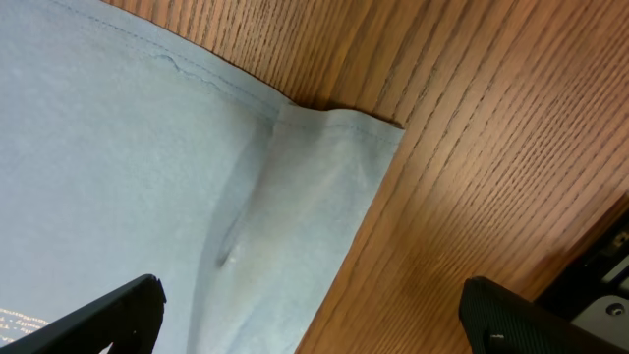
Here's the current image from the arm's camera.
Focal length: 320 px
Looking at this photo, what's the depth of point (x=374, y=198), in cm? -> 19.7 cm from the camera.
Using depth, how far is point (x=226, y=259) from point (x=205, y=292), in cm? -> 3.7 cm
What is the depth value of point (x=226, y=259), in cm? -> I'd estimate 22.0 cm.
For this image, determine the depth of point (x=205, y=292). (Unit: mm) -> Around 234 mm.
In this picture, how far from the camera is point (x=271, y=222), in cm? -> Depth: 20.7 cm.
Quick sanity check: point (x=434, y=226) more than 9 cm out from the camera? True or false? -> true
